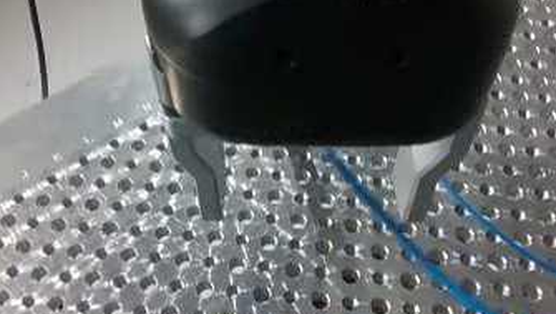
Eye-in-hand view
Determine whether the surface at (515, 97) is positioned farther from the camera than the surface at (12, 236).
yes
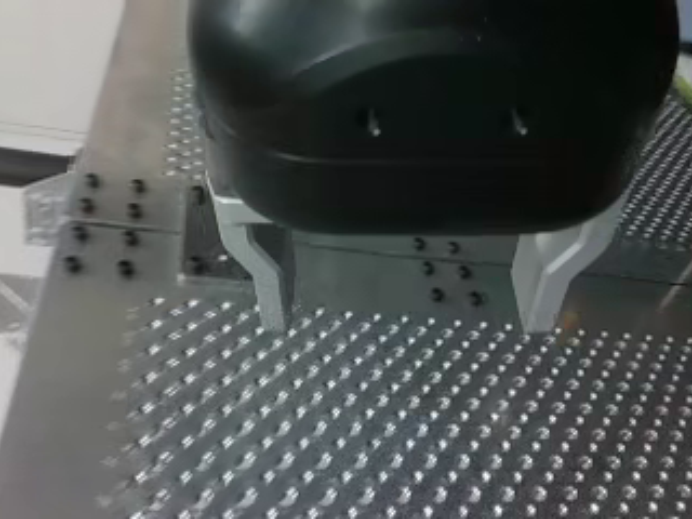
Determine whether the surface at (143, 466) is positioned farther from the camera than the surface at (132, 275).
no
